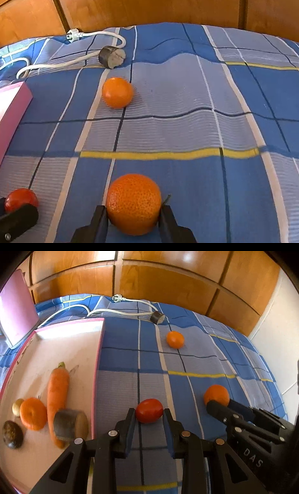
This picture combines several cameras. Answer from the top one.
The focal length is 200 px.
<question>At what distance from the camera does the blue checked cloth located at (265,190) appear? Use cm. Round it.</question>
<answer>13 centimetres</answer>
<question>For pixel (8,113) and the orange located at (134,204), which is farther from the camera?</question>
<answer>pixel (8,113)</answer>
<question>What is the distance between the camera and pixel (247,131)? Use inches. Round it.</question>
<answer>7 inches</answer>
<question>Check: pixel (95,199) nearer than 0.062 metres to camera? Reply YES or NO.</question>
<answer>NO</answer>
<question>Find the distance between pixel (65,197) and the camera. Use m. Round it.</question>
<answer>0.14 metres</answer>
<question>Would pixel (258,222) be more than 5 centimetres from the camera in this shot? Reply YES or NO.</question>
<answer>YES</answer>
